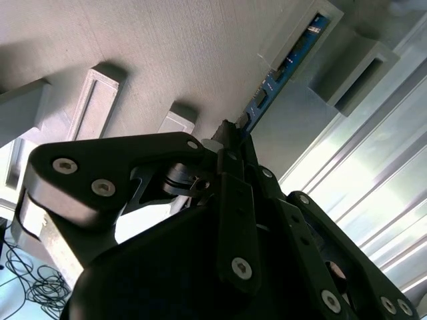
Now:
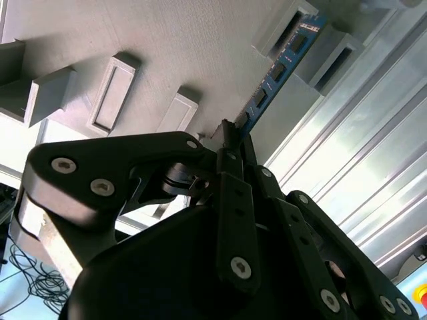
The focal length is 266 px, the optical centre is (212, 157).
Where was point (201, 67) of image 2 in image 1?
[198, 80]
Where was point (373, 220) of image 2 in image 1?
[393, 247]
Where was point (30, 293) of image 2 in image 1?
[27, 299]
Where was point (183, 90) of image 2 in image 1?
[176, 107]
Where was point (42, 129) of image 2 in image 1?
[17, 149]
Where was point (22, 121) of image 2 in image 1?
out of view
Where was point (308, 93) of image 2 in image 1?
[324, 110]
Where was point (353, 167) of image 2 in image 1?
[373, 191]
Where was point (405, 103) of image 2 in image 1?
out of view
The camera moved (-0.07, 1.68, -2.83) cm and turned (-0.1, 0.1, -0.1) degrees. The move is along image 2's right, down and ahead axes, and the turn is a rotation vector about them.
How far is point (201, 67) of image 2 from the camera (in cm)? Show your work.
In image 1: (198, 80)
Lens distortion: small
With the camera's turn undone = (198, 80) rotated by (0.1, -0.1, 0.1) degrees = (198, 79)
Shift in y = 79 − 67 = 12 px
Pixels from centre = 79 − 157 = -78 px
Depth = (focal length × move down − pixels from centre × move ahead) ÷ shift = (266 × 1.68 − (-78) × (-2.83)) ÷ 12 = (446.88 − 220.74) ÷ 12 = 226.14 ÷ 12 = 18.8 cm
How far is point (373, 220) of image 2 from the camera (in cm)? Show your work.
In image 1: (393, 247)
Lens distortion: small
With the camera's turn undone = (393, 247) rotated by (0.1, -0.1, 0.1) degrees = (392, 247)
Shift in y = 247 − 220 = 27 px
Pixels from centre = 247 − 157 = 90 px
Depth = (focal length × move down − pixels from centre × move ahead) ÷ shift = (266 × 1.68 − 90 × (-2.83)) ÷ 27 = (446.88 − (-254.7)) ÷ 27 = 701.58 ÷ 27 = 26.0 cm
